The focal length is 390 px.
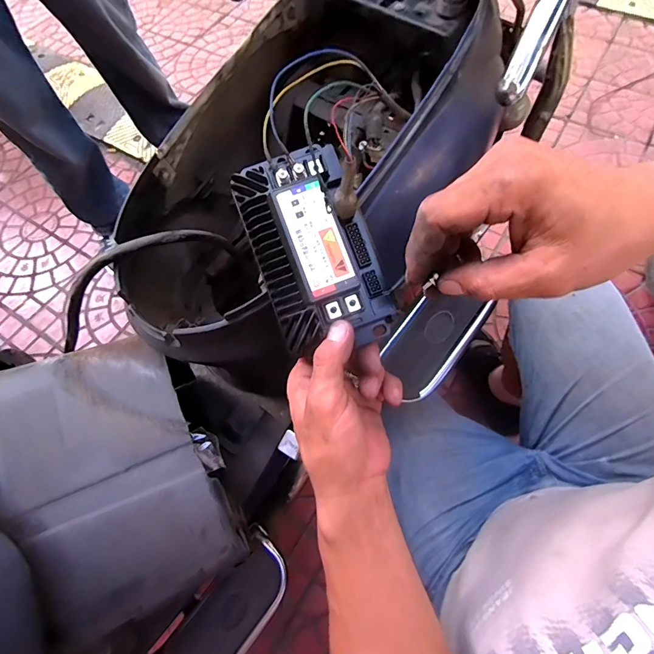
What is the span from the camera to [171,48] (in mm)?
1588

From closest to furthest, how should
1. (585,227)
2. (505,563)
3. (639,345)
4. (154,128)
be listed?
(585,227), (505,563), (639,345), (154,128)

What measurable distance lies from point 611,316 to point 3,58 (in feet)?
3.29

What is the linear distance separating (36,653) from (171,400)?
20.3 cm

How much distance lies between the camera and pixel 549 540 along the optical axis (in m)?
0.37

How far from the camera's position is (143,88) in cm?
88.3

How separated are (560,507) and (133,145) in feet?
5.06

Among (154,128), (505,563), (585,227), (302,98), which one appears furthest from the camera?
(154,128)

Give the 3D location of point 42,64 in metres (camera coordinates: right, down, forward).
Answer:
(-1.175, -1.082, 1.595)

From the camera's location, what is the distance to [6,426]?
36.0 centimetres

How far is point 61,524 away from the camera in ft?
1.05

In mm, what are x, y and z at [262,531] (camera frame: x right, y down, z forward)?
(-99, 316, 597)

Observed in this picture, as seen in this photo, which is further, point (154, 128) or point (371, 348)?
point (154, 128)

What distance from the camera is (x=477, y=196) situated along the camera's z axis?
0.21 meters

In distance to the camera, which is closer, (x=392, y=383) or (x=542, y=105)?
(x=392, y=383)

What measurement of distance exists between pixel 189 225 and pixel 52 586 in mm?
405

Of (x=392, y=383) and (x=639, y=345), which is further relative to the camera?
(x=639, y=345)

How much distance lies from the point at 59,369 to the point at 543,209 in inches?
17.43

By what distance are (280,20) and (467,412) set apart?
0.82 meters

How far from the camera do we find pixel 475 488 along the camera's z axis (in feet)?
1.78

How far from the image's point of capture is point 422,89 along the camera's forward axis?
1.444ft

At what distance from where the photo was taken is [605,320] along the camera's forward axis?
0.44 meters

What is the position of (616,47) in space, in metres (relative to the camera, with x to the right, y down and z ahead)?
(1.060, -1.025, 1.418)
